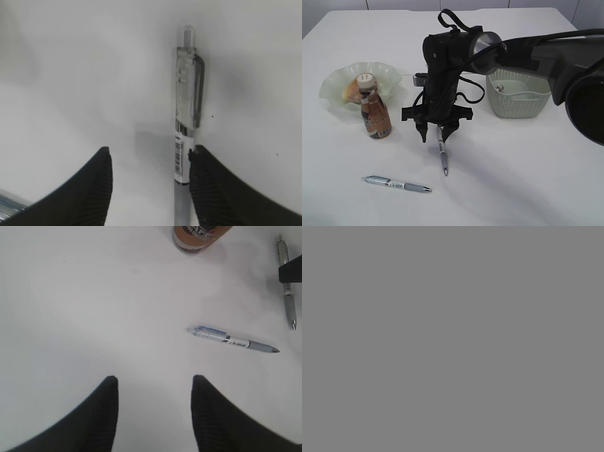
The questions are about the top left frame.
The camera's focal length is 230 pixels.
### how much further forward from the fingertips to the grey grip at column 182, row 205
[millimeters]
Approximately 11 millimeters

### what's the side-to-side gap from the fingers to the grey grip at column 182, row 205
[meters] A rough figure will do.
0.02 meters right

